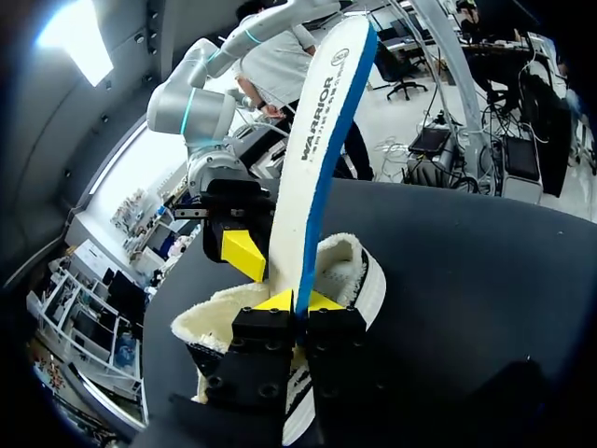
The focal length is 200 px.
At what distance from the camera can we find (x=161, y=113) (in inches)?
9.35

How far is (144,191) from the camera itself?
3.304 metres

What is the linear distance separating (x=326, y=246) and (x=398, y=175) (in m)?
1.440

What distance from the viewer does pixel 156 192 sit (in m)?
3.482

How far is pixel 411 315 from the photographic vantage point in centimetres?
13.2

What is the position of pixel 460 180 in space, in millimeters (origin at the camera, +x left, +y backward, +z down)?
(-875, -802, -215)

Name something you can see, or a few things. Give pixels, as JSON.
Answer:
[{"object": "blue-edged insole", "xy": [318, 158]}]

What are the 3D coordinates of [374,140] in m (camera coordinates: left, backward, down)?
(-0.792, -1.887, -0.850)

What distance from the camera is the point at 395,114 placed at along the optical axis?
6.652ft

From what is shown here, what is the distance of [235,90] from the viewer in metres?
1.103

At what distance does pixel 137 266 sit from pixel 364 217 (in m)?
3.872

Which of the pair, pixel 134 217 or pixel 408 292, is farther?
pixel 134 217

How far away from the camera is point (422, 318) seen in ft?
0.408

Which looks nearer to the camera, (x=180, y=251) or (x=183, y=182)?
(x=180, y=251)

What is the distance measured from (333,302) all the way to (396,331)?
89 millimetres

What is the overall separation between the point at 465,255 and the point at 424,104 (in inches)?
105.02

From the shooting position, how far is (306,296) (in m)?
0.094

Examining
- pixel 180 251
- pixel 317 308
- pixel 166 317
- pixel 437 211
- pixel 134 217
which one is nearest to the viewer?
pixel 317 308
